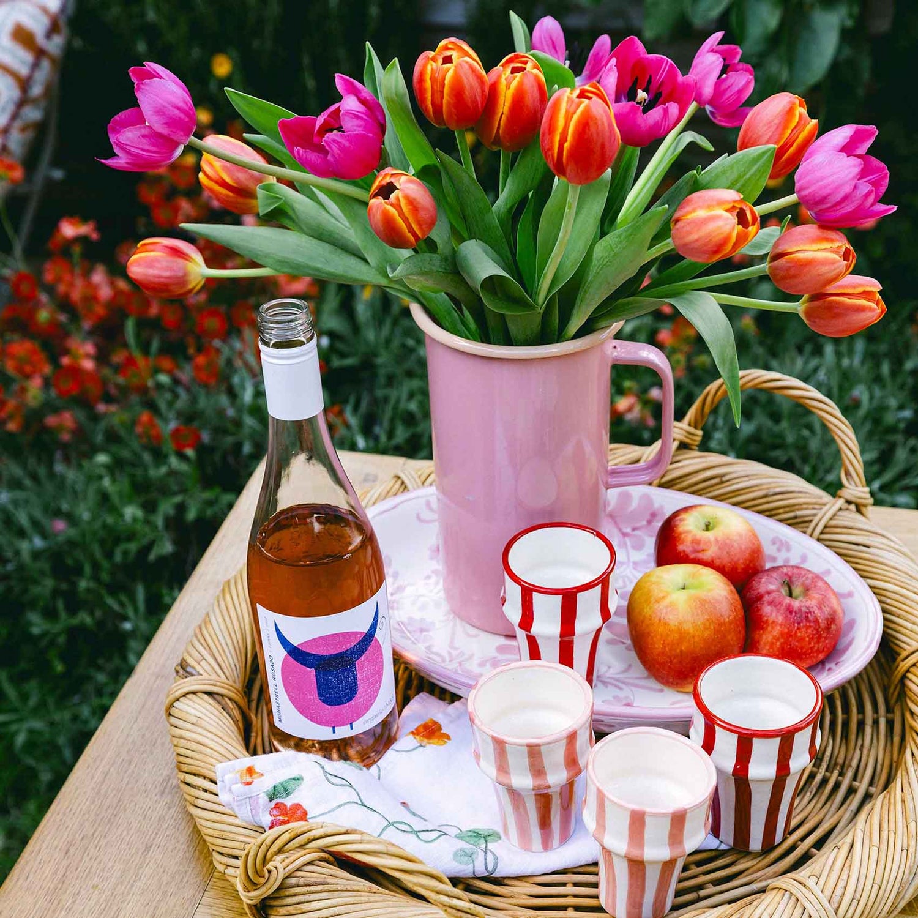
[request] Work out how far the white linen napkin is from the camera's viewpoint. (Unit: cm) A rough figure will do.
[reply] 95 cm.
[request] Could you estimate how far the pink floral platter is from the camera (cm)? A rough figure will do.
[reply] 103 cm.
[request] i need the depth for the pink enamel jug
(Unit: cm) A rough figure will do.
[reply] 96 cm.
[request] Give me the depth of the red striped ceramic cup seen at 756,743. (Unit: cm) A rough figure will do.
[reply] 85 cm.
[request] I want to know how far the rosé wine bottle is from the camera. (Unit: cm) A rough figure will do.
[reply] 96 cm.
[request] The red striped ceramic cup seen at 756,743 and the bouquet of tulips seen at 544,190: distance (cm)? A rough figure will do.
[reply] 34 cm.
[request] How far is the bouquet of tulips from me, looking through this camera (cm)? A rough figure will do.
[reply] 93 cm.
